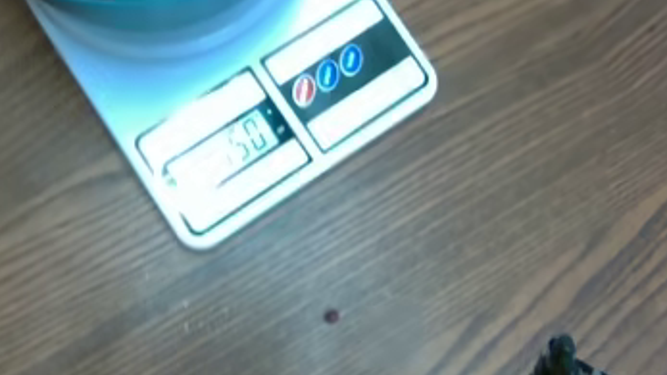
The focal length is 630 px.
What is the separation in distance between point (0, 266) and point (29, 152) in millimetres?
58

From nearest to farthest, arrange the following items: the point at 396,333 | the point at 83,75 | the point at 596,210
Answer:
1. the point at 83,75
2. the point at 396,333
3. the point at 596,210

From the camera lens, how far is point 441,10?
1.141 feet

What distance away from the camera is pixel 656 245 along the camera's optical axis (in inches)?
13.33

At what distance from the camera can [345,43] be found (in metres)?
0.314

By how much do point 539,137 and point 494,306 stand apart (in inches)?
3.58

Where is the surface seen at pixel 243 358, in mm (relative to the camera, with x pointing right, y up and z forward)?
(-43, -81, 295)

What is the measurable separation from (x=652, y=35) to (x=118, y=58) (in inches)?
11.26

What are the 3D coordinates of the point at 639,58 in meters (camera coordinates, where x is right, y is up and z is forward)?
(0.162, 0.070, 0.359)

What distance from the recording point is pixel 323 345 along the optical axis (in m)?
0.302

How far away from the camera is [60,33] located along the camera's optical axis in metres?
0.288

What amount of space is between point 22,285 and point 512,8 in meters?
0.294

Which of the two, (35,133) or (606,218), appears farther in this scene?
(606,218)

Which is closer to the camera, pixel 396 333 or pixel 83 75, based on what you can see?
pixel 83 75

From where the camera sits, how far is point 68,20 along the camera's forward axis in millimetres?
273

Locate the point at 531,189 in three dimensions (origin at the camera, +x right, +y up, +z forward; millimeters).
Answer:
(98, -1, 335)

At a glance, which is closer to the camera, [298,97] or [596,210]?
[298,97]

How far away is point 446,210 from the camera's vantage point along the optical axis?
0.325m

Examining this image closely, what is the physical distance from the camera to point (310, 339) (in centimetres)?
30.2

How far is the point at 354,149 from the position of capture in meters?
0.310

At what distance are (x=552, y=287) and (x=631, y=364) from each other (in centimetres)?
5.0

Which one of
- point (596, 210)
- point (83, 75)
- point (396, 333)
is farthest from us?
point (596, 210)

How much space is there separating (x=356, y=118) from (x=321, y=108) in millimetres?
18
